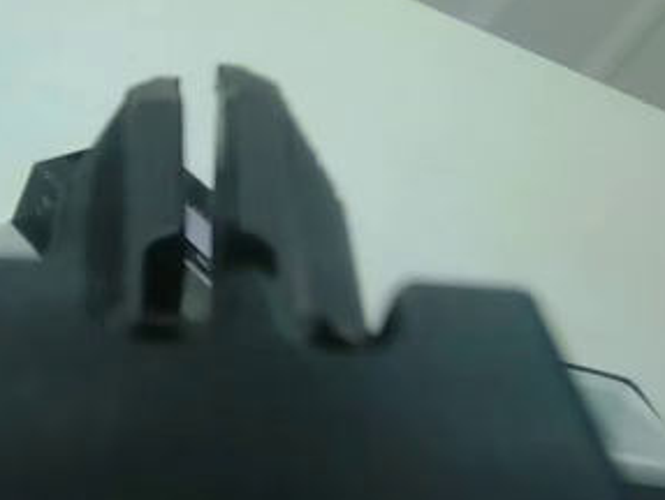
Seen from the camera, the spot at pixel column 346, row 79 lies at a depth of 446 mm.
Going straight from the spot at pixel column 617, row 24 to the spot at pixel column 346, row 79 covers 3495 mm.
The spot at pixel column 585, row 160 sits 571 mm from the camera.
Of the spot at pixel column 645, row 181 and the spot at pixel column 492, row 241, the one nearer the lens is the spot at pixel column 492, row 241.
From the lens, the spot at pixel column 327, row 42 is about 481 mm away.
In the comparison between the spot at pixel column 68, row 56 and the spot at pixel column 617, row 24, the closer to the camera is the spot at pixel column 68, row 56.
The direct distance between the spot at pixel column 585, row 160 and the spot at pixel column 327, row 42 works out to 227 mm.
